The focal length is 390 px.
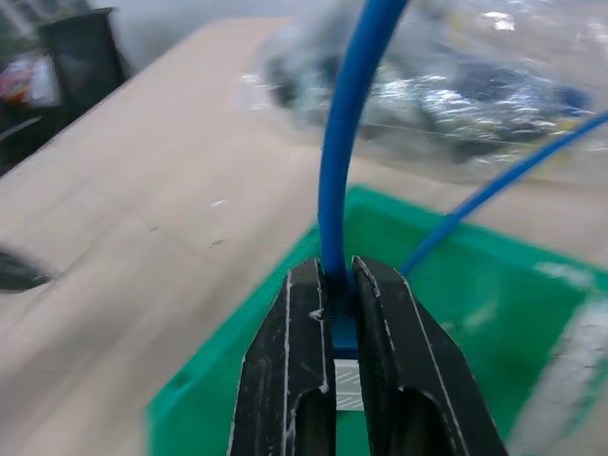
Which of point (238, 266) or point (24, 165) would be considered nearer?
point (238, 266)

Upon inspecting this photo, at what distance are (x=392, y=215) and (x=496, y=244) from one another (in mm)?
67

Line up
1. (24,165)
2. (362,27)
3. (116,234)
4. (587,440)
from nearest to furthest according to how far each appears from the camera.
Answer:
1. (362,27)
2. (587,440)
3. (116,234)
4. (24,165)

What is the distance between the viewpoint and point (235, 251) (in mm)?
306

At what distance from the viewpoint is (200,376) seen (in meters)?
0.21

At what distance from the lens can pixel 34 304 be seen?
14.04 inches

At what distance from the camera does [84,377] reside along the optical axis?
278mm

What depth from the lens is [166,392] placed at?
8.76 inches

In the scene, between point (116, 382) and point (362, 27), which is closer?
point (362, 27)

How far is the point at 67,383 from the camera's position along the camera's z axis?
28.1 cm

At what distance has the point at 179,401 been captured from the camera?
208 mm

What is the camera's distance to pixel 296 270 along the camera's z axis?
8.3 cm

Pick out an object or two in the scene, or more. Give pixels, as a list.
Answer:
- cable (349, 122)

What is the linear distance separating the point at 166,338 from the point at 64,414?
0.284ft

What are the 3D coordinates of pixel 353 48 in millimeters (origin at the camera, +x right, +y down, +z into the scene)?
(8, -30, 65)

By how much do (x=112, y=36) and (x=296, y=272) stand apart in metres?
1.07

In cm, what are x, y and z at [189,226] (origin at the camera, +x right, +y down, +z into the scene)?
(-10.5, -0.1, 35.3)

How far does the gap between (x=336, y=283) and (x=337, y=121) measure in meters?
0.04
